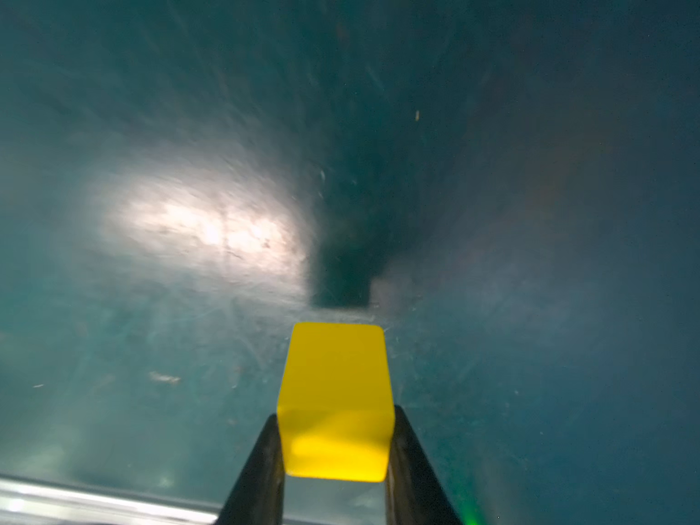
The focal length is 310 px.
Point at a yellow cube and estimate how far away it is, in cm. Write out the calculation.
Location: (337, 399)
Endpoints: (279, 398), (392, 404)
Apparent span = √((392 - 279)² + (404 - 398)²) = 113 px
Physical span ≈ 2.9 cm
Depth = focal length × physical span / apparent span = 310 × 2.9 / 113 = 8.0 cm
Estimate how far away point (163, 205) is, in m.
0.11
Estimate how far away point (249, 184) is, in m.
0.11
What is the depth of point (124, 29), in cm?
8.9
